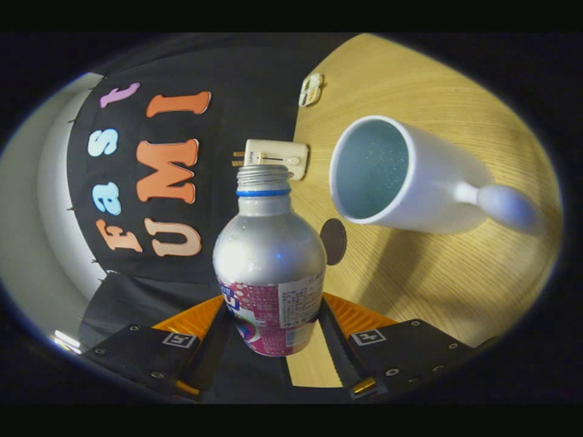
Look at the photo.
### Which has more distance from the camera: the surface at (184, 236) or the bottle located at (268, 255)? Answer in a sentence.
Out of the bottle located at (268, 255) and the surface at (184, 236), the one further from the camera is the surface at (184, 236).

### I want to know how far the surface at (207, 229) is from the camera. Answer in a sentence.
The surface at (207, 229) has a depth from the camera of 976 mm.

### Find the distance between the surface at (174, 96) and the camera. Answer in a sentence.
From the look of it, the surface at (174, 96) is 553 mm from the camera.

